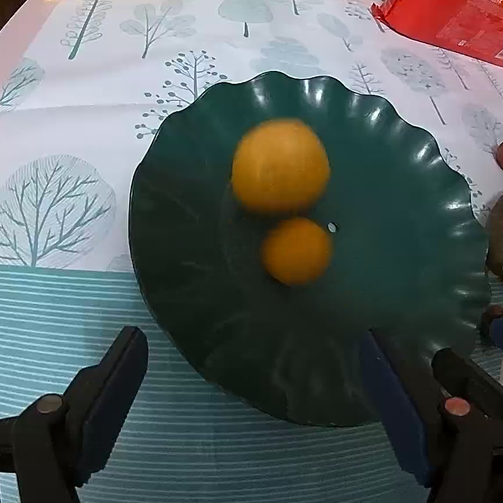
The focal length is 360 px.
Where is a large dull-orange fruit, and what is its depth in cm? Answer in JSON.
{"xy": [281, 160], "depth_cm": 17.2}
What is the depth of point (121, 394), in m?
0.090
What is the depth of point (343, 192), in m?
0.240
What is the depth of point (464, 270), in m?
0.218
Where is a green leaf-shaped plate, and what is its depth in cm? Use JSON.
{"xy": [407, 273], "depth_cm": 22.4}
